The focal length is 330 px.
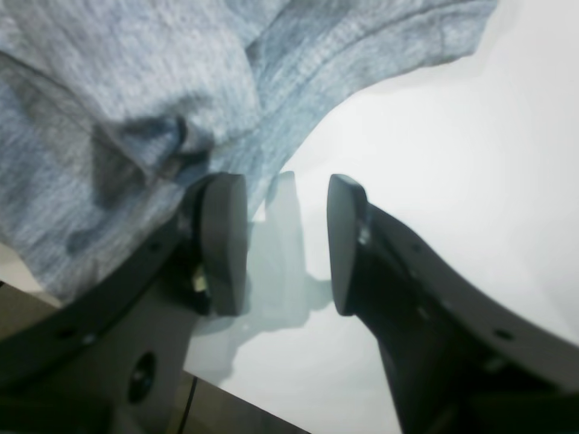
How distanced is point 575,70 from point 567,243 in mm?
97

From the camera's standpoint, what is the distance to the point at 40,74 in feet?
0.393

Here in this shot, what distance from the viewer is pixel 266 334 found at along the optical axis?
0.602 feet

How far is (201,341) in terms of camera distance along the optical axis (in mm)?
180

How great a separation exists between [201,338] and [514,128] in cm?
18.9

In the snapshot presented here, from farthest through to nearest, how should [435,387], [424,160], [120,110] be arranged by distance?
[424,160], [120,110], [435,387]

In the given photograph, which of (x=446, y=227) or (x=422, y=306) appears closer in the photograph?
(x=422, y=306)

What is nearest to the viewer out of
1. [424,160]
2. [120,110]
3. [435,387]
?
[435,387]

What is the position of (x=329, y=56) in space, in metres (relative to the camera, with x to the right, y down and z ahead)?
(0.016, -0.063, 0.129)

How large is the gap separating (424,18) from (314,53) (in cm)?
4.5

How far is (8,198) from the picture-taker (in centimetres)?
11.8

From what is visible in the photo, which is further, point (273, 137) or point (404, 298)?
point (273, 137)

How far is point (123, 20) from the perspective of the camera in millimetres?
99

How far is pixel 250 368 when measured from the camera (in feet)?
0.631

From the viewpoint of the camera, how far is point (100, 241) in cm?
13.0

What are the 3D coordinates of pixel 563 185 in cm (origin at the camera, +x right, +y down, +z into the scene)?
(14.6, -1.7, 16.9)

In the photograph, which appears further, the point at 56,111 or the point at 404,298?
the point at 56,111

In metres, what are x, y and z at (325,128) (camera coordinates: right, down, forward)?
(0.016, -0.038, 0.143)

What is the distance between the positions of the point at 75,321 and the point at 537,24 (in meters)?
0.191

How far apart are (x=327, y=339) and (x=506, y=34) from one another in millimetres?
173

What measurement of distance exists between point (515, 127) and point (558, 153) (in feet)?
0.101

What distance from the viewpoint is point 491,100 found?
146 millimetres

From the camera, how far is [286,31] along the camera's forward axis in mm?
126
